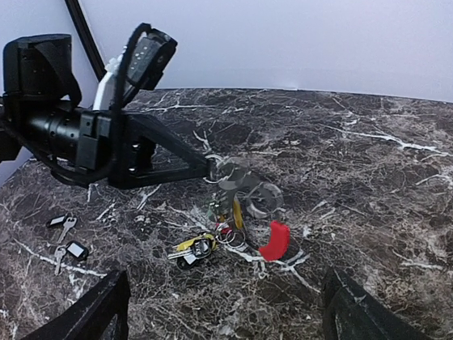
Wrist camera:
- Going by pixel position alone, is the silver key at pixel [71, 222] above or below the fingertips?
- Above.
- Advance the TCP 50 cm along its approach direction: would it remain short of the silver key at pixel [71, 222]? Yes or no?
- No.
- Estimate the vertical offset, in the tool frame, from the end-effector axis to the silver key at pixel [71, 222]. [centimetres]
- 19.0 cm down.
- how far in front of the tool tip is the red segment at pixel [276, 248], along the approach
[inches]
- 5.3 in.
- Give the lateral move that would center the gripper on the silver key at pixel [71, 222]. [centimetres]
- 24.7 cm left.
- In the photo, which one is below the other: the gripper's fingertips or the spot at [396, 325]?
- The spot at [396, 325].
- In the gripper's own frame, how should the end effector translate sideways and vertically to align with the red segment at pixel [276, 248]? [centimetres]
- 5.2 cm right, 12.3 cm down.
